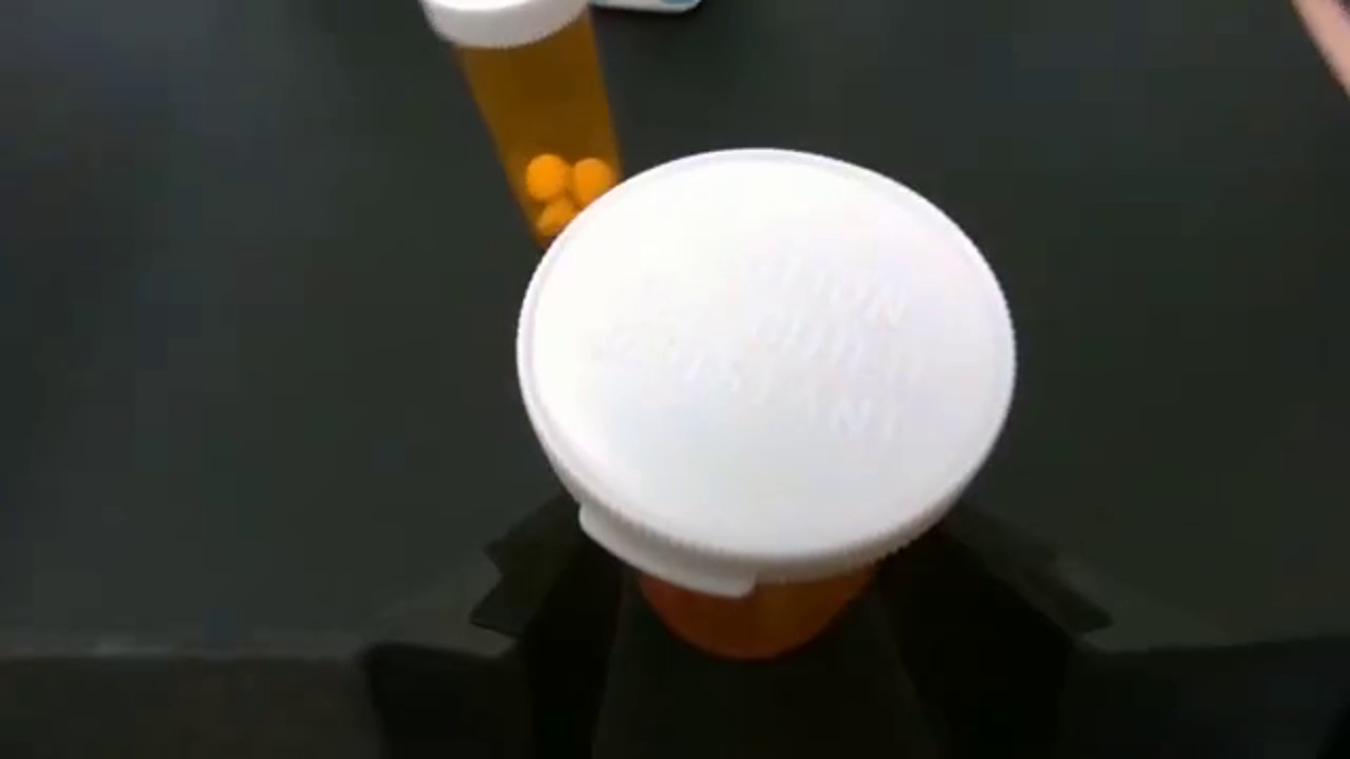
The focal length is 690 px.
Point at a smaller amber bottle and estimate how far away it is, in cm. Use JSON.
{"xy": [522, 41], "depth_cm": 10.3}
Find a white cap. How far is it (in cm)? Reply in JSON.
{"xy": [766, 336], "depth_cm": 6.2}
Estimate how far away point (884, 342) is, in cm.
6.2
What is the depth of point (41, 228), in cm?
17.9
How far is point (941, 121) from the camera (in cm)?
16.7
